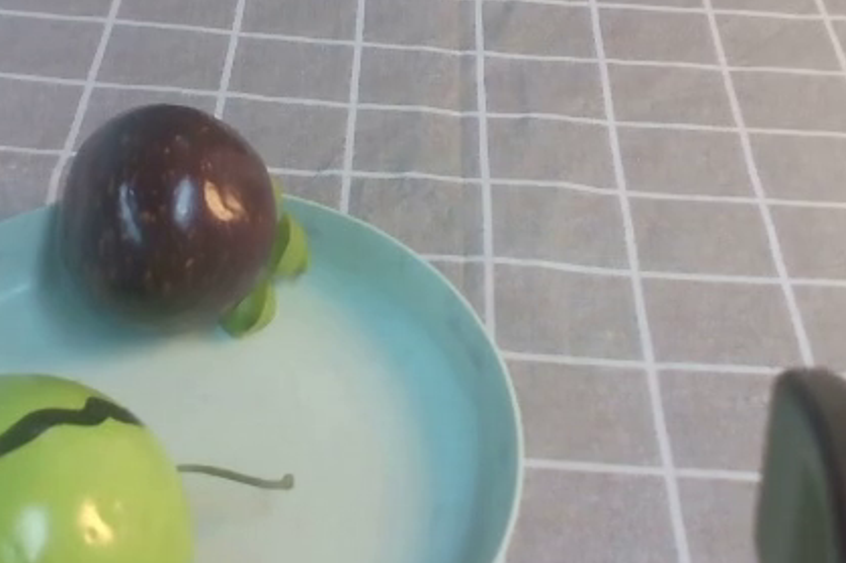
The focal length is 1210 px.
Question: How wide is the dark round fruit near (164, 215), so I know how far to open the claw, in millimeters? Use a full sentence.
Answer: Width-wise, the dark round fruit near (164, 215) comes in at 62 millimeters.

